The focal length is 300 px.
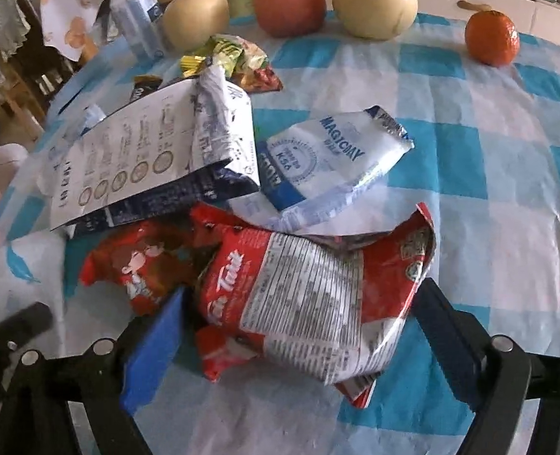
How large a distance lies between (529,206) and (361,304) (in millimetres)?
113

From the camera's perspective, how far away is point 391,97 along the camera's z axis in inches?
7.00

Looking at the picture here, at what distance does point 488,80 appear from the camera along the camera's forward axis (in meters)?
0.168

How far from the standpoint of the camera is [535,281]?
0.322 ft

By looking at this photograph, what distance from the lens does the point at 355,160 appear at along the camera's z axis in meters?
0.131

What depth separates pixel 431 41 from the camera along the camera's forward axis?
20.8 cm

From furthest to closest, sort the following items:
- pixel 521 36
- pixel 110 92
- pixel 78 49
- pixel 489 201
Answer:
1. pixel 78 49
2. pixel 110 92
3. pixel 521 36
4. pixel 489 201

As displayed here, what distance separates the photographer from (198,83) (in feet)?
0.406

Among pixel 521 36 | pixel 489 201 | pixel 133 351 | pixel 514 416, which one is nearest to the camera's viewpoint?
pixel 514 416

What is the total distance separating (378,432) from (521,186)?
14.2cm

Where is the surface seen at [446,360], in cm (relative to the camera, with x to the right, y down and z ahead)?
(5.0, 4.3, 7.5)

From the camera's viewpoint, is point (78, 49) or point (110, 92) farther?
point (78, 49)

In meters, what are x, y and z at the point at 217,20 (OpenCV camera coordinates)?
(-0.073, -0.217, 0.257)

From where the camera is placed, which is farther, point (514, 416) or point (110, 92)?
point (110, 92)

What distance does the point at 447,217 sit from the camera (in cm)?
12.7

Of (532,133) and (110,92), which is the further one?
(110,92)

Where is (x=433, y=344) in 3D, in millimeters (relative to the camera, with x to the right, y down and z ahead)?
(50, 40, 85)

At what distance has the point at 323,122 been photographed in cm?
14.7

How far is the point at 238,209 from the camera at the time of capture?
134mm

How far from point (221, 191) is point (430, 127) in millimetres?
128

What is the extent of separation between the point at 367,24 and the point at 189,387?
28.6cm

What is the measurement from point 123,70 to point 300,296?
39.7 centimetres

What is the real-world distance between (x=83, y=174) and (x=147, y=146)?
0.051 m
